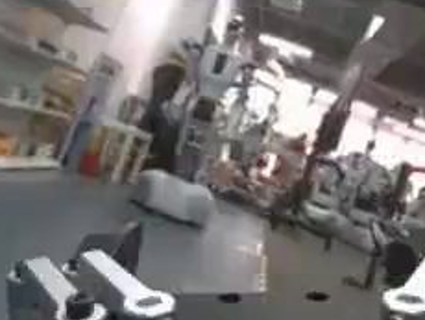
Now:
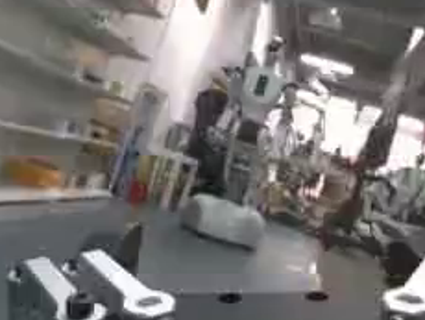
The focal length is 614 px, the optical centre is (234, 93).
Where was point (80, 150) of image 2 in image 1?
[30, 119]
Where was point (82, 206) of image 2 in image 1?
[29, 176]
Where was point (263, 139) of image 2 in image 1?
[218, 117]
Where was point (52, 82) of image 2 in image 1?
[5, 48]
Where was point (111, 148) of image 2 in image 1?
[63, 119]
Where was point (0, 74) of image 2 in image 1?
out of view
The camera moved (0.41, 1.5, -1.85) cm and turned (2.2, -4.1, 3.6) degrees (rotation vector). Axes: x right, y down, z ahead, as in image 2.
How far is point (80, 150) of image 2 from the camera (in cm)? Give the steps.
In image 1: (30, 119)
Lens distortion: small
Corrected for the turn = (30, 119) rotated by (-2.2, 4.1, -3.6) degrees = (80, 153)
Shift in y = 153 - 150 = 3 px, too small to triangulate
Estimated depth ~ 405.0 cm
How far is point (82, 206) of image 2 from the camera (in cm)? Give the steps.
In image 1: (29, 176)
Lens distortion: small
Corrected for the turn = (29, 176) rotated by (-2.2, 4.1, -3.6) degrees = (82, 209)
Shift in y = 209 - 206 = 3 px, too small to triangulate
Estimated depth ~ 395.5 cm
